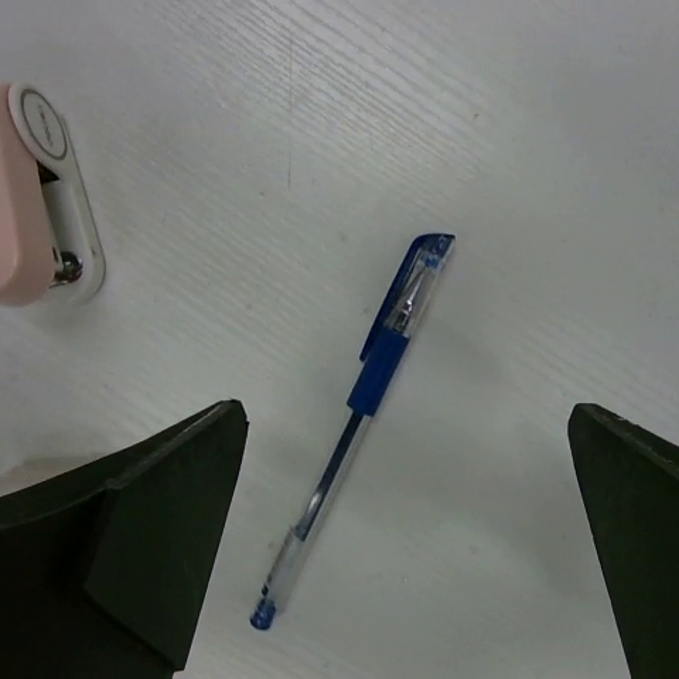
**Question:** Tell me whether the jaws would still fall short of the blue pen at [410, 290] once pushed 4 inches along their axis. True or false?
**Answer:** False.

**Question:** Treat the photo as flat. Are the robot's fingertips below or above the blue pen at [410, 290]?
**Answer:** Below.

